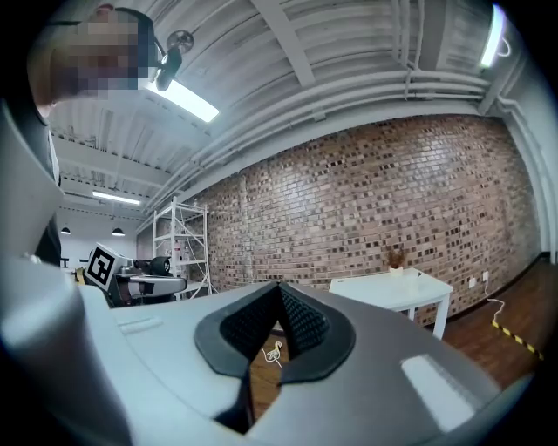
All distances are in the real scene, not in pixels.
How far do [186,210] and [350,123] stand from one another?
8.590 feet

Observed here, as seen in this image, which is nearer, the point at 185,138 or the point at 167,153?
the point at 185,138

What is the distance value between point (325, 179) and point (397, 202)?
29.58 inches

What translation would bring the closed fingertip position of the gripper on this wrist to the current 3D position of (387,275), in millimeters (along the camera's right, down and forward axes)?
(934, 424, 795)

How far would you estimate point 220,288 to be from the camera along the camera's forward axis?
1828 millimetres

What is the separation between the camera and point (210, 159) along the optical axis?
70.22 inches

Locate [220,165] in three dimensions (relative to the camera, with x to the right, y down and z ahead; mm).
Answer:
(-1086, -992, 2158)

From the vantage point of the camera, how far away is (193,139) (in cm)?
159.0

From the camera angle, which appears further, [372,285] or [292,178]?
[292,178]

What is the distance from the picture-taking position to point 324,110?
115.7 centimetres

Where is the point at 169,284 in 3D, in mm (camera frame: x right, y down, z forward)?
(-201, 116, 183)

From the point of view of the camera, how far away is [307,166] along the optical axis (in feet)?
4.723

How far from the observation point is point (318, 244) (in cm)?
129.4

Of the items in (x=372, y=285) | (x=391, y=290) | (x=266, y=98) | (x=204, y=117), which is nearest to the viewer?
(x=391, y=290)

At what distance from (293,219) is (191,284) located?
6.681 ft

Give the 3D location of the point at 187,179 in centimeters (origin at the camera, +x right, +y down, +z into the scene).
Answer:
(-177.2, -78.5, 216.4)

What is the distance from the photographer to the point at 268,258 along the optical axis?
151.8cm

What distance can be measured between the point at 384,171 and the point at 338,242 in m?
0.860

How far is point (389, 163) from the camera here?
1044mm

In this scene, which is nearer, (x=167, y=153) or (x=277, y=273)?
(x=277, y=273)

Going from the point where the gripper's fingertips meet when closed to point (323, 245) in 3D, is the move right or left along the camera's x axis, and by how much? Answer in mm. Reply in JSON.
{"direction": "right", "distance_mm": 445}

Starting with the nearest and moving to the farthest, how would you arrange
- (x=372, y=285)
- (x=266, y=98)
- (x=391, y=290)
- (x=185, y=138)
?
(x=391, y=290), (x=372, y=285), (x=266, y=98), (x=185, y=138)

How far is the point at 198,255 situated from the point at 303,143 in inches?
99.36

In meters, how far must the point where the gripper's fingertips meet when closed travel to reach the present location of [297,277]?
1.370

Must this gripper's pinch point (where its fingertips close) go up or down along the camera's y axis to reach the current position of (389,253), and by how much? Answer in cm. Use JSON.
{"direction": "down", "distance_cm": 21.7}

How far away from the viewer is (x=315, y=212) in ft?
4.421

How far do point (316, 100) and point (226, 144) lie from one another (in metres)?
1.302
